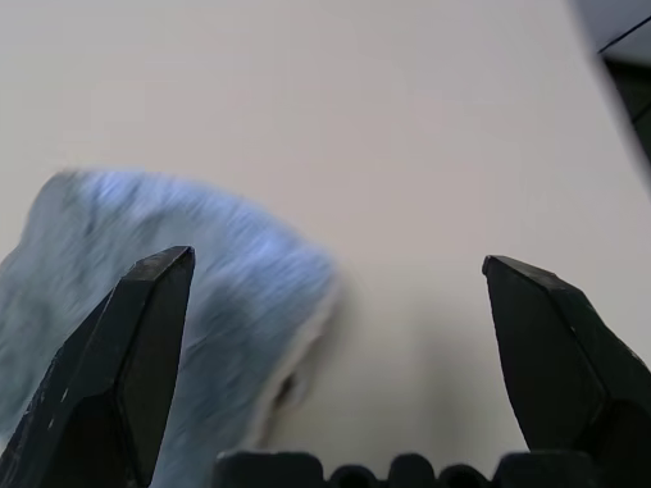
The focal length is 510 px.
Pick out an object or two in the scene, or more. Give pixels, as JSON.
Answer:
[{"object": "rag", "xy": [230, 310]}]

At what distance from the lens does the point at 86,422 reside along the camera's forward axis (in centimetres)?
7.1

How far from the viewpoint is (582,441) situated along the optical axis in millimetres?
86

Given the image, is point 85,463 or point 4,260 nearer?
point 85,463

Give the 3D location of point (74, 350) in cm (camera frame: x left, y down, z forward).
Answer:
(4.1, 1.7, 8.1)

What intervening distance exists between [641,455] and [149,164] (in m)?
0.223

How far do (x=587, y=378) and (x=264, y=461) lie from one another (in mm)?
55

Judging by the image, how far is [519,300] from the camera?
0.370 feet

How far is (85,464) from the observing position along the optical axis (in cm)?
7.0

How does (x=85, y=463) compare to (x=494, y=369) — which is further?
(x=494, y=369)

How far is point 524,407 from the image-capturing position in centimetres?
10.6

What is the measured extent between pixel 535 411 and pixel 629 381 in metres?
0.024

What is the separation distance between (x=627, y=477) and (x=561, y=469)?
24 mm

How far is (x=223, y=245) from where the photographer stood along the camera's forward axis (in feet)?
0.617

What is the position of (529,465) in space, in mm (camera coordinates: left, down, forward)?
(-26, 28, 65)

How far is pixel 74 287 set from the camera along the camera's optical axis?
0.579ft

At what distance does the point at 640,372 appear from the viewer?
8.3 cm
